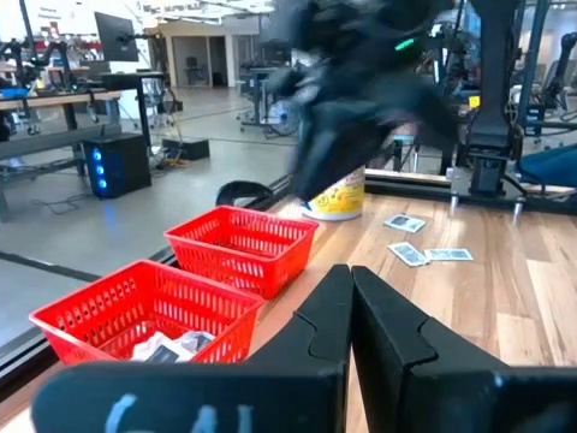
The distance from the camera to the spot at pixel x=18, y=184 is 3.9 metres.
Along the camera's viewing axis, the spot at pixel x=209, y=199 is 3.3 metres out.
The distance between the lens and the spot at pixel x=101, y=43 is 3.5 metres.
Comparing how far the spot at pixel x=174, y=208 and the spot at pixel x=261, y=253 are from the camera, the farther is the spot at pixel x=174, y=208.
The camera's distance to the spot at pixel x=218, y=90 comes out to 5.2 metres.
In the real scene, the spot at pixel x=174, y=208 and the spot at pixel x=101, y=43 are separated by 1.7 metres, point to point.
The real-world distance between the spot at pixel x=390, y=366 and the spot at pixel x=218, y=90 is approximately 5.5 metres.
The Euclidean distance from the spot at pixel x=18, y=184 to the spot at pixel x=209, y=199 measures 2.0 metres.
